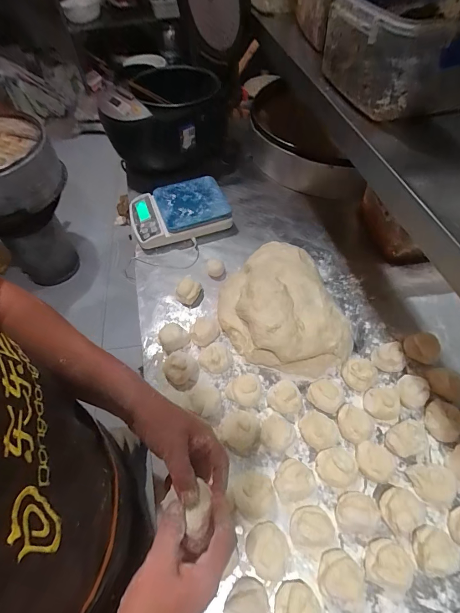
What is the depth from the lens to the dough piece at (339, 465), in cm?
48.2
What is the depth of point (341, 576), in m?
0.391
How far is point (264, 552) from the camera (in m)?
0.413
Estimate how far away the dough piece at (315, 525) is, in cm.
43.9
